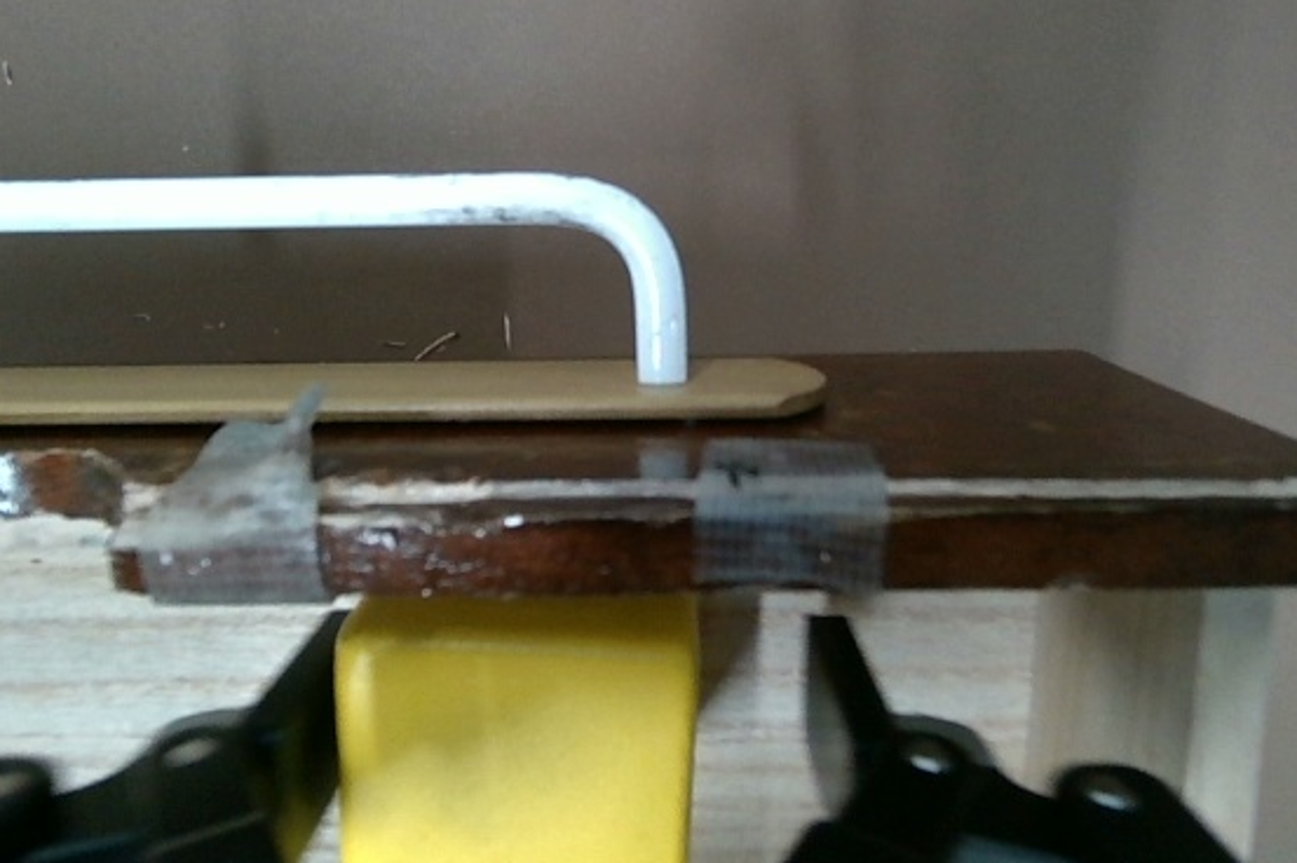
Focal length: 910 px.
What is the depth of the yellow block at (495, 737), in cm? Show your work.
Actual span ~ 5.0 cm
Edge pixels: (341, 737), (693, 737)
Span in the image = 693 - 341 = 352 px
Distance = focal length * actual span / span in the image = 910 * 5.0 / 352 = 12.9 cm
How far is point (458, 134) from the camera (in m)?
0.272
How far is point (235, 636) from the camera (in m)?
0.177
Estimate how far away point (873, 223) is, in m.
0.275
